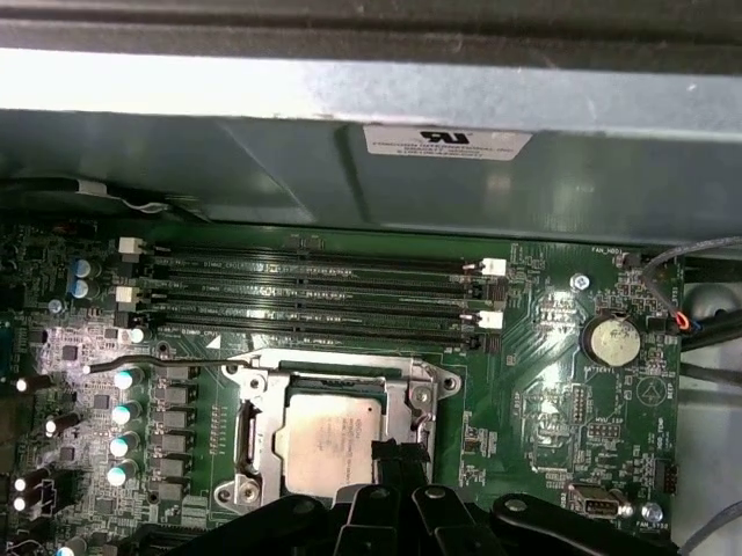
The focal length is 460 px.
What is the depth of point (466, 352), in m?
0.195
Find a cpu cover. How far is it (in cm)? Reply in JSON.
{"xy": [257, 405], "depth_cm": 19.5}
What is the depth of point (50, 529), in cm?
20.2
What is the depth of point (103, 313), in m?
0.203
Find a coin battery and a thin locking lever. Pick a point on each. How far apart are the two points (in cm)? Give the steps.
Coin battery: at (609, 338), depth ≈ 18.7 cm
Thin locking lever: at (199, 363), depth ≈ 17.8 cm
Gap in the image plane ≈ 16.5 cm
Depth gap = 18.7 - 17.8 = 0.9 cm
Straight-line distance = √(gap in the image plane² + depth gap²) = √(16.5² + 0.9²) = 16.5 cm
